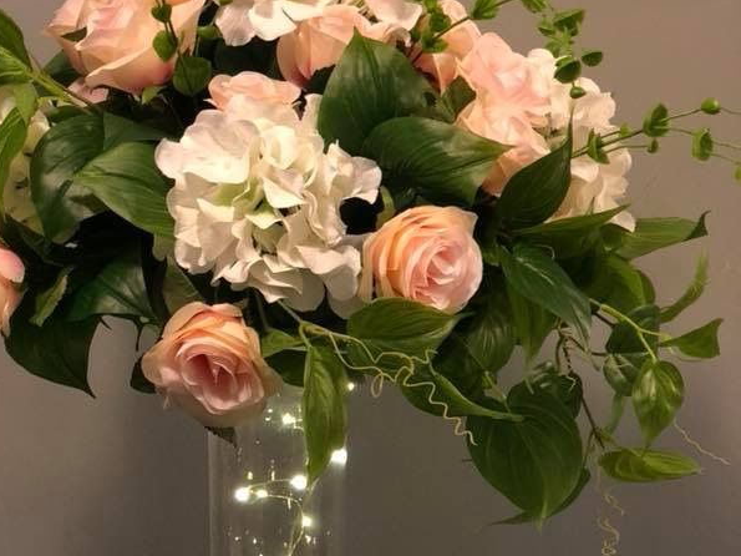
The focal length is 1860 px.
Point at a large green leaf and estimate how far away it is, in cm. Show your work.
Location: (431, 158)
Endpoints: (364, 143), (487, 171)
Size in pixels = √((487 - 364)² + (171 - 143)²) = 126 px
Physical size ≈ 8.6 cm
Depth = focal length × physical size / size in pixels = 1860 × 8.6 / 126 = 127.0 cm
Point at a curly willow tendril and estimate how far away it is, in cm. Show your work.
Location: (392, 374)
Endpoints: (300, 321), (475, 439)
Size in pixels = √((475 - 300)² + (439 - 321)²) = 211 px
Physical size ≈ 14.4 cm
Depth = focal length × physical size / size in pixels = 1860 × 14.4 / 211 = 126.9 cm
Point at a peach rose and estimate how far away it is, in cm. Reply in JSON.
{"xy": [127, 28], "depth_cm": 128.5}
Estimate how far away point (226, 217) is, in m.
1.230
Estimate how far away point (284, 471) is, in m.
1.467
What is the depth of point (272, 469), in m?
1.467
